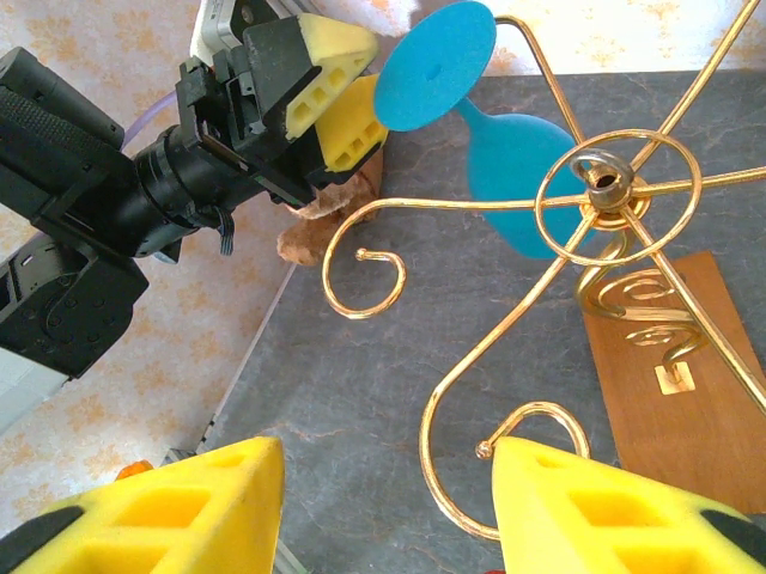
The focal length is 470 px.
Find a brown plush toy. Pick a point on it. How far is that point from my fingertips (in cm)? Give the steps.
Where the fingertips would meet: at (389, 458), depth ≈ 9.3 cm
Brown plush toy: at (302, 244), depth ≈ 64.6 cm
Ahead = object depth - fingertip depth = 64.6 - 9.3 = 55.3 cm
Right of the fingertips ≈ -11.9 cm
Down from the fingertips ≈ -8.8 cm
Straight-line distance = √(ahead² + right² + down²) = √(55.3² + (-11.9)² + (-8.8)²) = 57.2 cm
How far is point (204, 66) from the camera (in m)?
0.241
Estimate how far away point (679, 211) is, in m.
0.465
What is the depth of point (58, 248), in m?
0.270
